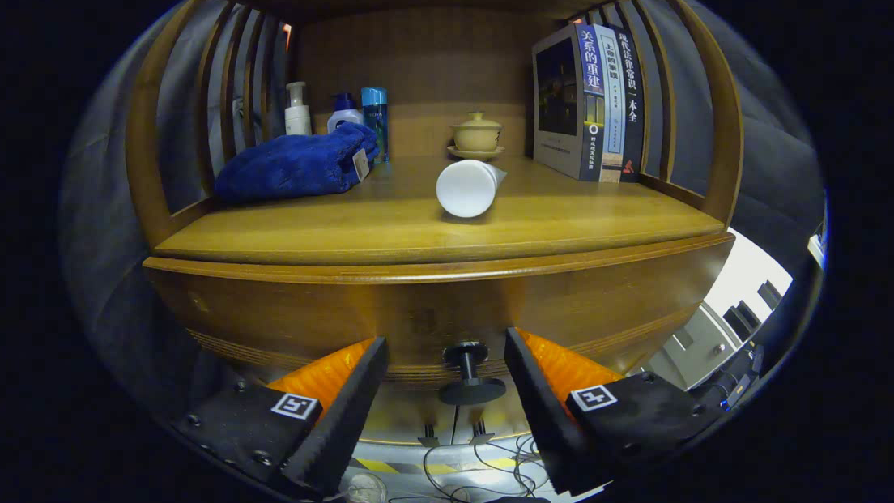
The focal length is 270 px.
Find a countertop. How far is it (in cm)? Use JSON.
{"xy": [370, 231], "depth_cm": 15.6}
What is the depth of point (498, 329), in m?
0.140
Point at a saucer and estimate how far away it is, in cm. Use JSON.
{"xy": [475, 154], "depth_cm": 37.1}
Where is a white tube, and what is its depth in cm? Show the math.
Location: (470, 187)
Opposite edges: (439, 175), (494, 200)
Span in pixels = sqrt((494 - 439)**2 + (200 - 175)**2) = 60 px
Real span ~ 3.7 cm
Depth = focal length * real span / span in pixels = 270 * 3.7 / 60 = 16.6 cm
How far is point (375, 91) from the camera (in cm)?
34.3
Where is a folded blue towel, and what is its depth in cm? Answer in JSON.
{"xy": [293, 167], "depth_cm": 21.7}
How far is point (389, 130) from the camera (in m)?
0.437
